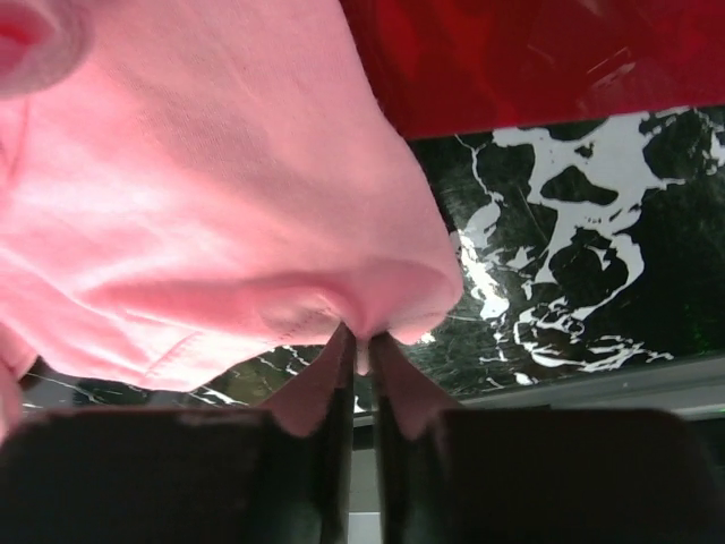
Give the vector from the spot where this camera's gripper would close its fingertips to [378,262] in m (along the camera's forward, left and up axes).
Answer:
(-0.023, -0.005, 0.023)

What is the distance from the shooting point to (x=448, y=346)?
164 millimetres

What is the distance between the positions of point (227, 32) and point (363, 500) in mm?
334

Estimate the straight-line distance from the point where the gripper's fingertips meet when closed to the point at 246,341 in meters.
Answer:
0.044

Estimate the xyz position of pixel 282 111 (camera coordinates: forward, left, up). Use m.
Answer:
(0.096, 0.018, 0.036)

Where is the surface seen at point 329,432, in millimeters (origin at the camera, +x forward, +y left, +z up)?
(81, 7, -28)

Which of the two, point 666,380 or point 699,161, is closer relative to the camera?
point 699,161

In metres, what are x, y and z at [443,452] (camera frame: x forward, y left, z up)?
(0.041, -0.007, -0.016)

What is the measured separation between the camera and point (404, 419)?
71 millimetres

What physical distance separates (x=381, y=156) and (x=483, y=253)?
0.142 ft

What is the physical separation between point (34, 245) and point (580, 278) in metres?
0.168

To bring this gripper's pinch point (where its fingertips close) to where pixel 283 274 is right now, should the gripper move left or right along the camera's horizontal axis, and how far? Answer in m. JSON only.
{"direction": "left", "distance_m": 0.024}

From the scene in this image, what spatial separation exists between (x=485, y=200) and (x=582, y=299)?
5.1 centimetres

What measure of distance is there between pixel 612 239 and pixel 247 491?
0.362 feet

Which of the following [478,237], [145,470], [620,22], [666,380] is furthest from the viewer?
[666,380]

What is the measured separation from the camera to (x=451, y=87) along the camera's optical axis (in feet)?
0.292

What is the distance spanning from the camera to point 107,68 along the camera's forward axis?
92 mm

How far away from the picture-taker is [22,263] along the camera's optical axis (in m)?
0.147

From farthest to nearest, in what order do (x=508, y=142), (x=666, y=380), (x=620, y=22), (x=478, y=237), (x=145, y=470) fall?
1. (x=666, y=380)
2. (x=478, y=237)
3. (x=508, y=142)
4. (x=620, y=22)
5. (x=145, y=470)

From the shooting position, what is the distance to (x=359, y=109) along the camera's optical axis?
0.305ft

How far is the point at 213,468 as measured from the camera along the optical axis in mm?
33

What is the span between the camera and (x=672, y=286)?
0.126m

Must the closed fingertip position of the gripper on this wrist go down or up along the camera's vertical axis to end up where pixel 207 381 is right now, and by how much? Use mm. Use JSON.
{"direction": "down", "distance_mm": 31}

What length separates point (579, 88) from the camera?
3.38 inches

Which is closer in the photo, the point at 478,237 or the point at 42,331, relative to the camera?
the point at 478,237

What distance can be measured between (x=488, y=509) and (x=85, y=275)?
0.502ft
